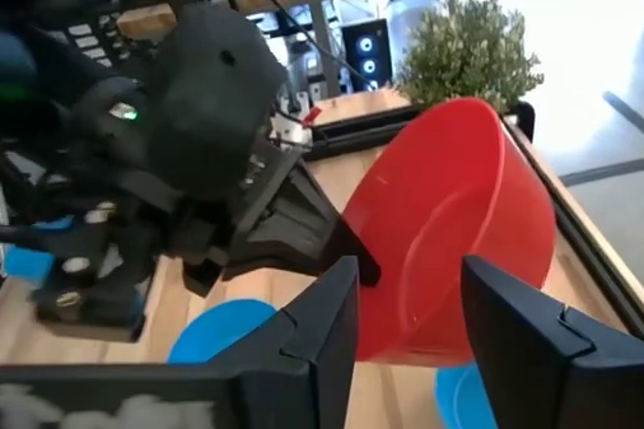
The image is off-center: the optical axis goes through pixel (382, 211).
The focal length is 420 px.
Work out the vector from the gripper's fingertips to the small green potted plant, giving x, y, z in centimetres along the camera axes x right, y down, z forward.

(8.9, -18.8, 35.6)

